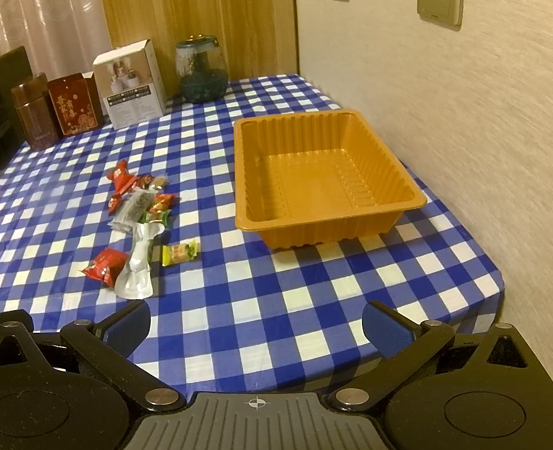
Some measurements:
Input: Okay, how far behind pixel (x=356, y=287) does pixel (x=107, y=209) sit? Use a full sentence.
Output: Behind pixel (x=356, y=287), at a greater camera distance, sits pixel (x=107, y=209), by 13.8 centimeters.
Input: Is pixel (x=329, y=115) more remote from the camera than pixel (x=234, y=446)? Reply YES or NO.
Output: YES
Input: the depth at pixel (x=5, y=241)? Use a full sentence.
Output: Measured from the camera, pixel (x=5, y=241) is 42.5 centimeters away.
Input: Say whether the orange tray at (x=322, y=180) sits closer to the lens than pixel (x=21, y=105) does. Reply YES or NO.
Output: YES
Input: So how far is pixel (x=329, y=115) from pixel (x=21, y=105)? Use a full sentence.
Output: Pixel (x=329, y=115) and pixel (x=21, y=105) are 73.9 centimeters apart.
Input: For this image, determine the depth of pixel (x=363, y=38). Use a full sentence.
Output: Pixel (x=363, y=38) appears at a camera distance of 51.3 centimeters.
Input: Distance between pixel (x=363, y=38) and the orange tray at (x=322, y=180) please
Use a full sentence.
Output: A string stretched from pixel (x=363, y=38) to the orange tray at (x=322, y=180) would measure 29.3 centimeters.
